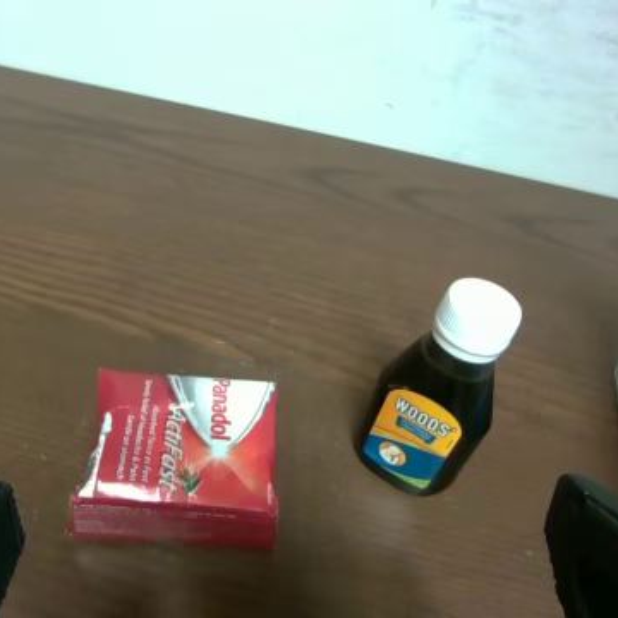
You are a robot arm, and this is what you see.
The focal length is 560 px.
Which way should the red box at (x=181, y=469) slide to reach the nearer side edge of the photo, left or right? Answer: left
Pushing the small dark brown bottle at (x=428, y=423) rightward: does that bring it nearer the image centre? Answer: no
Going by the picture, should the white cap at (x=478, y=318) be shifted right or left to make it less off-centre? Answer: left
